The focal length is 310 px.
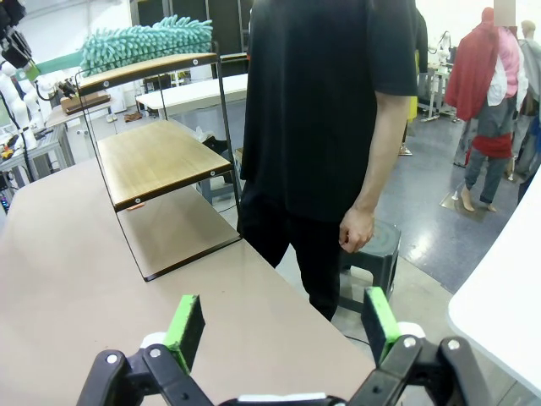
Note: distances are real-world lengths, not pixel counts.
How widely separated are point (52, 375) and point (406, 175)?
279.3cm

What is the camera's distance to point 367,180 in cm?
58.3

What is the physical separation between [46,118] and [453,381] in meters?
3.207

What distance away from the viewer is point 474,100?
5.360ft

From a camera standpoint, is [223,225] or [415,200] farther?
[415,200]

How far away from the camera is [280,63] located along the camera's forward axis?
0.565 metres

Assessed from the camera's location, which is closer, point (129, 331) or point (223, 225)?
point (129, 331)

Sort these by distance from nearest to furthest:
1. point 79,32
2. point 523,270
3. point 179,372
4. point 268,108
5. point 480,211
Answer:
1. point 179,372
2. point 523,270
3. point 268,108
4. point 480,211
5. point 79,32

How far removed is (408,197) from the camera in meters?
2.253

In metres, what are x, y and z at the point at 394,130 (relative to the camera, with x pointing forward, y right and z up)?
(0.526, 0.231, 0.152)

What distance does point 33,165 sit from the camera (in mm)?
1901

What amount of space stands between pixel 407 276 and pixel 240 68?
20.717 feet

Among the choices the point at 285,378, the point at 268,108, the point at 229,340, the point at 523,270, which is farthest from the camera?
the point at 268,108

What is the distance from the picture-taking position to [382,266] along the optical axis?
3.850 feet

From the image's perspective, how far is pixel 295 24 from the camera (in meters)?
0.493

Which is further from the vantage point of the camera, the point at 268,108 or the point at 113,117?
the point at 113,117

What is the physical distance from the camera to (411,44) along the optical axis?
0.438 m

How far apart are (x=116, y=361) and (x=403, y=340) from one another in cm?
9.8

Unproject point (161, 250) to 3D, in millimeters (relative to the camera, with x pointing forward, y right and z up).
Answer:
(575, -217, -77)

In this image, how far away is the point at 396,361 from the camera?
0.081 meters

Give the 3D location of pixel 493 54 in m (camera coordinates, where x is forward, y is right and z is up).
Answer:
(1.400, 1.438, 1.018)

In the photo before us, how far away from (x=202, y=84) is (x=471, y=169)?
2.179 m

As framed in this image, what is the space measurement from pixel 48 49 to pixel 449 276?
22.071 feet
